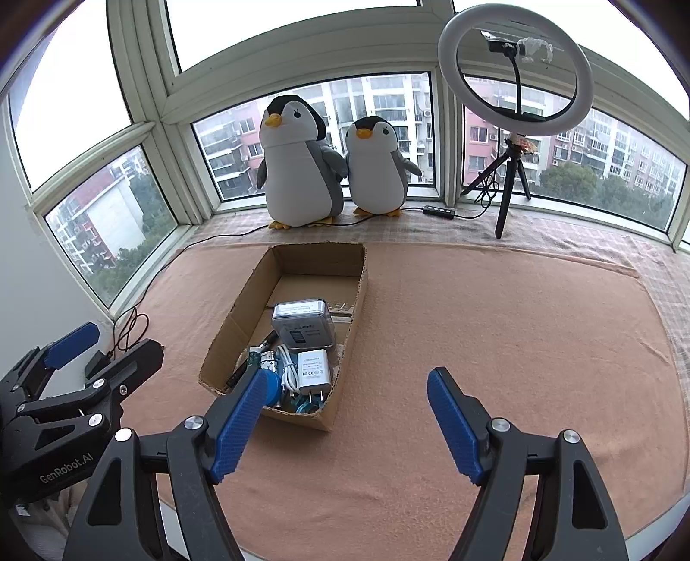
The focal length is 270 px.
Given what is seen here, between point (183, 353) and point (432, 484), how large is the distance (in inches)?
16.53

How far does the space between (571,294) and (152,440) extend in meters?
0.54

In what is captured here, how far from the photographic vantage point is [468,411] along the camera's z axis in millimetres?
78

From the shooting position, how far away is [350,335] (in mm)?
307

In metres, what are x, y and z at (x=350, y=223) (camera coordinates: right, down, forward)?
(0.009, -0.165, 0.566)

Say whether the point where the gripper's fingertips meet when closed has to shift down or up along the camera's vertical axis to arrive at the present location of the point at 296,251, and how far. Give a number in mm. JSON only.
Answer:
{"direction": "up", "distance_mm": 115}

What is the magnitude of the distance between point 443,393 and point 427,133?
599 mm

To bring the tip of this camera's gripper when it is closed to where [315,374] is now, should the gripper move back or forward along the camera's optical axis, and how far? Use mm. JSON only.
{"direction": "forward", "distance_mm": 156}

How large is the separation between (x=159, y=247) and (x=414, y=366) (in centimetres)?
74.9

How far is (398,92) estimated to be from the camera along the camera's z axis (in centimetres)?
44.0

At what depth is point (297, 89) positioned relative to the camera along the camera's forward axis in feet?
1.51

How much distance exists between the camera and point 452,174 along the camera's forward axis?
50.3 cm

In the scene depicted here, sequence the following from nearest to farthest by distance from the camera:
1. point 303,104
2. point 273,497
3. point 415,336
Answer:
point 273,497, point 415,336, point 303,104

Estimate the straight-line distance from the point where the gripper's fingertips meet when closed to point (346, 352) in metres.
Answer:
0.17

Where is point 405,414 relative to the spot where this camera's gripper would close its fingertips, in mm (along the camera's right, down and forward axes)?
(67, 95, 151)

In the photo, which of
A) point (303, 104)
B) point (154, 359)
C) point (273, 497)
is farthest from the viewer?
point (303, 104)

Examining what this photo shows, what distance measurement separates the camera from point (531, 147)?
35.4 centimetres

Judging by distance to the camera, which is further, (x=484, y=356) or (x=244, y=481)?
(x=484, y=356)

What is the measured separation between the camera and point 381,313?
386mm

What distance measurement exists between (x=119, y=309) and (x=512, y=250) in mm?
893

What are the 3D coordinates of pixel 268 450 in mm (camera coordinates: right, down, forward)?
(-93, 180, 271)

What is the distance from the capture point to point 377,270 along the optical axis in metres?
0.45

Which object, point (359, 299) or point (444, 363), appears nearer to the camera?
point (444, 363)

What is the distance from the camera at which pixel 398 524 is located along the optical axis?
194 mm

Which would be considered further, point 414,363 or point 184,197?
point 184,197

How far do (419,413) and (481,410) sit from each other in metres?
0.22

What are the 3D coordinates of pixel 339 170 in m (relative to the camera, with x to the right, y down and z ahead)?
(-0.014, -0.266, 0.506)
